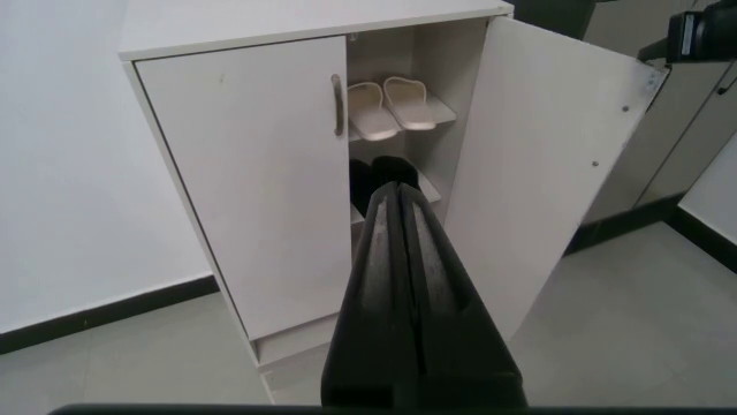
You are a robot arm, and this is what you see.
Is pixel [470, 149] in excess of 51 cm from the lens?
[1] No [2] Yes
[2]

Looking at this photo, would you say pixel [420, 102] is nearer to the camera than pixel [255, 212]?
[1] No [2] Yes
[1]

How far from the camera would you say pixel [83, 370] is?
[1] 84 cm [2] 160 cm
[1]

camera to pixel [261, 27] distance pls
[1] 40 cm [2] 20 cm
[1]

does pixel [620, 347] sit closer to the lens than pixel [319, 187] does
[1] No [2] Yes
[1]

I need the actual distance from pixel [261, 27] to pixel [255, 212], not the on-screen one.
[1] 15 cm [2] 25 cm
[2]

